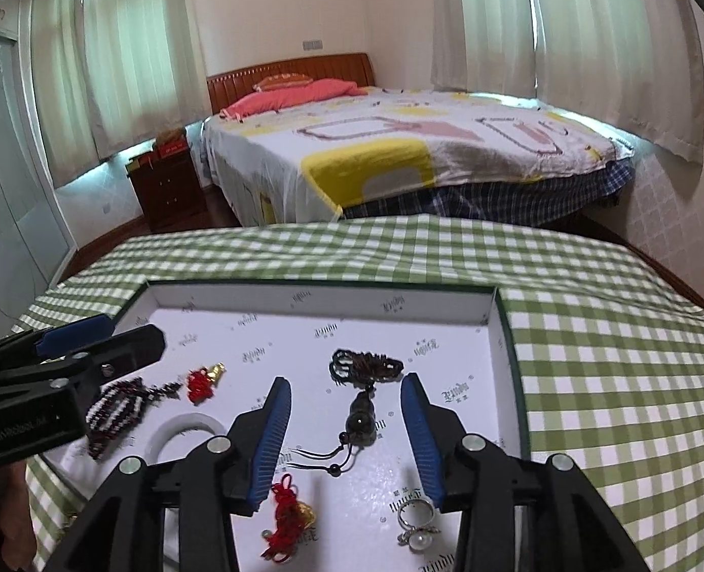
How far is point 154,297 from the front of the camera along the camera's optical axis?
284 mm

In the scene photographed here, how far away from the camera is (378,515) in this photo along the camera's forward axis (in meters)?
0.129

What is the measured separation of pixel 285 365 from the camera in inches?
8.54

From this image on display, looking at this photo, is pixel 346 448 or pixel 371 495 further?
pixel 346 448

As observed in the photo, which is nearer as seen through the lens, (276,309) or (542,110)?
(276,309)

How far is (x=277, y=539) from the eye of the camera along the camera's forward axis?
0.374ft

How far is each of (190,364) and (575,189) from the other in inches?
41.25

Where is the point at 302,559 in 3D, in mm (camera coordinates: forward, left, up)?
(110, 24, -138)

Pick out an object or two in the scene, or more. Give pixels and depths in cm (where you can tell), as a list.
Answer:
- red knot charm (288, 516): 12.0 cm
- shallow white box (311, 296): 24.5 cm
- pearl ring (415, 520)
- green checked tablecloth (621, 365)

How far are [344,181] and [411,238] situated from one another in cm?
14.0

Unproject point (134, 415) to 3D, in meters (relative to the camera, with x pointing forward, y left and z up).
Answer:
(0.182, 0.169, -0.097)

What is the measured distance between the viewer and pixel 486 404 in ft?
0.566

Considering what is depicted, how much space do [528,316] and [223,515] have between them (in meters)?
0.249

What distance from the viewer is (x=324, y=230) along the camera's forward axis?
39.9 cm

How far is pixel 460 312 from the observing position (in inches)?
8.79

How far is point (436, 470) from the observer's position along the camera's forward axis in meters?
0.061

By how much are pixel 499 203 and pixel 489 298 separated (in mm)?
497

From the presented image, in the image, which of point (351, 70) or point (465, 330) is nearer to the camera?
point (465, 330)
